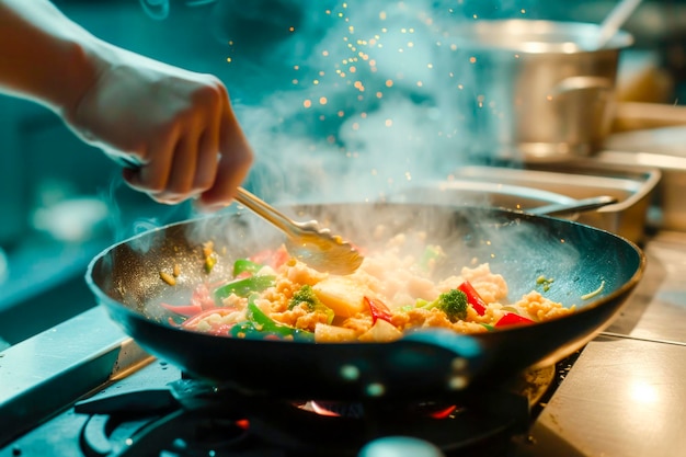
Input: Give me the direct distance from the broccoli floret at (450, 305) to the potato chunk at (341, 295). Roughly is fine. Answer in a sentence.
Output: A string stretched from the broccoli floret at (450, 305) to the potato chunk at (341, 295) would measure 0.07 m.
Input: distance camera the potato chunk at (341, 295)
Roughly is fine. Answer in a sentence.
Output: The potato chunk at (341, 295) is at a depth of 0.73 m.
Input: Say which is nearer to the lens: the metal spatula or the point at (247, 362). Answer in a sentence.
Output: Depth-wise, of the metal spatula and the point at (247, 362), the nearer is the point at (247, 362).
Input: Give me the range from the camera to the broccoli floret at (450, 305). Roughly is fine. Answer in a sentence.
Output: The broccoli floret at (450, 305) appears at a camera distance of 0.72 m.
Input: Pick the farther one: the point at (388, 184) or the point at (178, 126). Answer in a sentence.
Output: In terms of distance to the camera, between the point at (388, 184) and the point at (178, 126) the larger belongs to the point at (388, 184).
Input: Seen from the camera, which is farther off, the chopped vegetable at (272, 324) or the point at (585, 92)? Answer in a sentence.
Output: Seen from the camera, of the chopped vegetable at (272, 324) and the point at (585, 92) the further one is the point at (585, 92).
